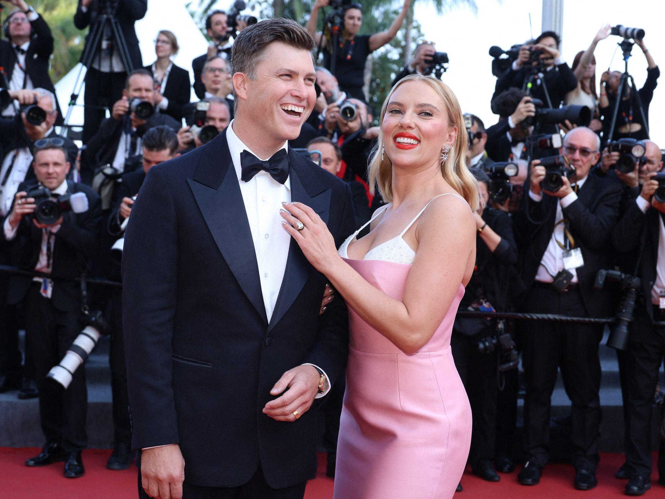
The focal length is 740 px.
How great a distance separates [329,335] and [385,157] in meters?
0.74

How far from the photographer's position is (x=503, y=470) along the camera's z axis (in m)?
4.75

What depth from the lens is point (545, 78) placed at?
6276mm

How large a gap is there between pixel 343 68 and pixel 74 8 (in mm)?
18326

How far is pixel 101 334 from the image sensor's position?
450 cm

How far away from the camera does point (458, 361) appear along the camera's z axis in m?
4.60

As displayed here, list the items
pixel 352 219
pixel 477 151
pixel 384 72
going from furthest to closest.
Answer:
pixel 384 72 → pixel 477 151 → pixel 352 219

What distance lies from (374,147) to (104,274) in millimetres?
2659

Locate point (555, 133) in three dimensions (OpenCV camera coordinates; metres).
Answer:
(1.74, -0.91, 5.81)

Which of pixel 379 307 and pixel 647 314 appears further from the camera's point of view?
pixel 647 314

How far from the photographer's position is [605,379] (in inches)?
228

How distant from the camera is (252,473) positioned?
200 centimetres

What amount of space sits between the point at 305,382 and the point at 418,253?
520mm

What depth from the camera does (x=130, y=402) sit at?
6.43 ft

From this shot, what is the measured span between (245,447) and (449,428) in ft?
2.06

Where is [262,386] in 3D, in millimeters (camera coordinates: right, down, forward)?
(-190, 374, 2019)

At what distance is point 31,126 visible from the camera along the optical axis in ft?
17.2

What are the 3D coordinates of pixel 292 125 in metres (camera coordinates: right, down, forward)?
(-0.11, -0.35, 2.08)

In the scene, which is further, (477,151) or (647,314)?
(477,151)

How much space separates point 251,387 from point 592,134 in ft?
11.5

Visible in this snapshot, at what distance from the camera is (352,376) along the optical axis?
2362mm

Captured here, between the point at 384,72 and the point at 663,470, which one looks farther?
the point at 384,72

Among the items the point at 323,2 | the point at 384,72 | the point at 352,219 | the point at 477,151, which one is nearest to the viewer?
the point at 352,219
